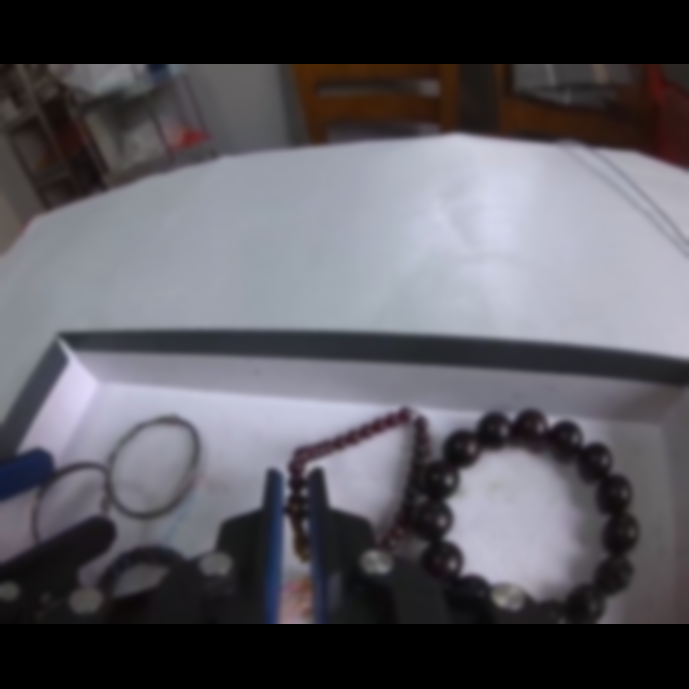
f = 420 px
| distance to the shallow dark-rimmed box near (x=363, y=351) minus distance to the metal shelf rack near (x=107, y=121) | -0.86 metres |
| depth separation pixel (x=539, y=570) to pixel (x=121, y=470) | 0.05 metres |
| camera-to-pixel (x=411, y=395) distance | 0.16 metres |
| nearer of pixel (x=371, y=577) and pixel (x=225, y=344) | pixel (x=371, y=577) |
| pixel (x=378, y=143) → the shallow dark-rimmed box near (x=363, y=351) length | 0.29 metres |
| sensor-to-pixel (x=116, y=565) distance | 0.13 metres |
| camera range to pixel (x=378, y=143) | 0.36 metres |
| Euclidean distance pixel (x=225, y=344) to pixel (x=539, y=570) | 0.14 metres |
